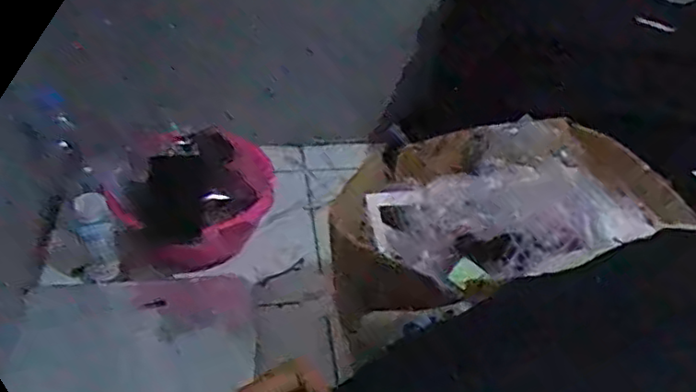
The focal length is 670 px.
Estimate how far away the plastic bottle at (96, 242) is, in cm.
85.1
